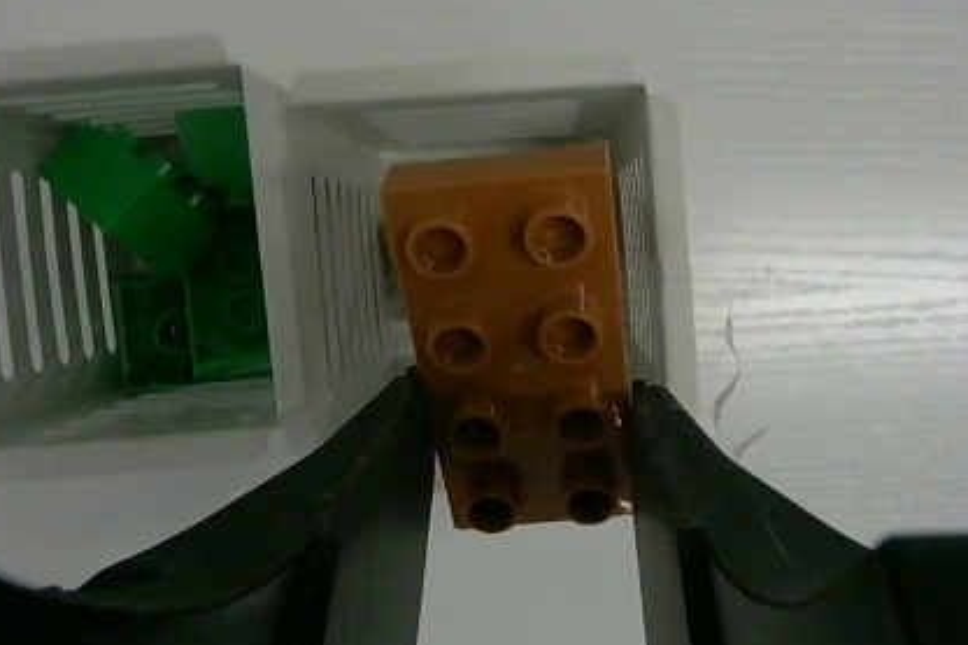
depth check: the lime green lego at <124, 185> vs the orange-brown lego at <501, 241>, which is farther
The lime green lego
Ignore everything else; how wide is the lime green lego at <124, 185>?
Approx. 2.3 centimeters
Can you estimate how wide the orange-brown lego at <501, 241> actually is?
Approx. 3.0 centimeters
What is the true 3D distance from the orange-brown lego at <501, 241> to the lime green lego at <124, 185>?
Approx. 14.5 centimeters
